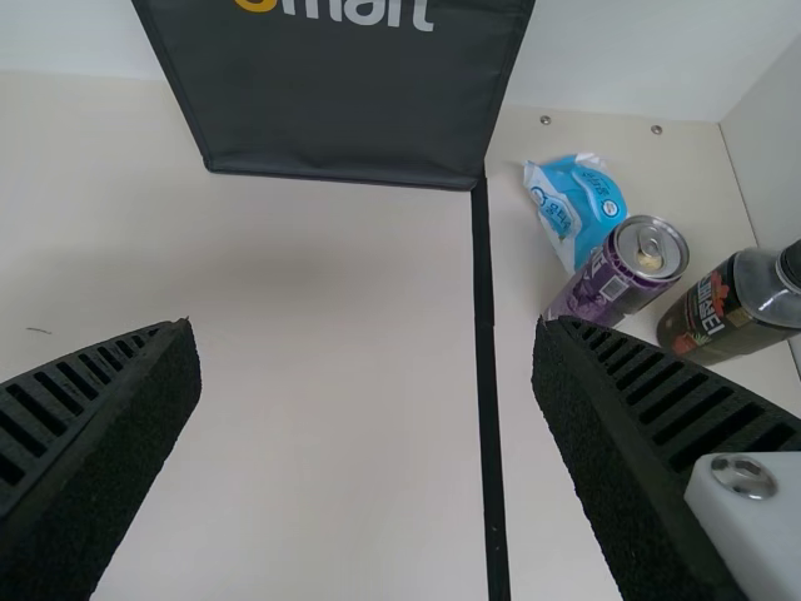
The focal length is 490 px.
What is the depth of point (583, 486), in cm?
8.6
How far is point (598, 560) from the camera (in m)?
0.394
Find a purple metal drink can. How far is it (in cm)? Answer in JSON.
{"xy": [641, 259], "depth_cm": 33.9}
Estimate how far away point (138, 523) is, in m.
0.381
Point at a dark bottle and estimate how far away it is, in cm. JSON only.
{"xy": [741, 309], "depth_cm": 36.9}
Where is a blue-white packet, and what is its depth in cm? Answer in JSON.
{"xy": [580, 200], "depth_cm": 47.0}
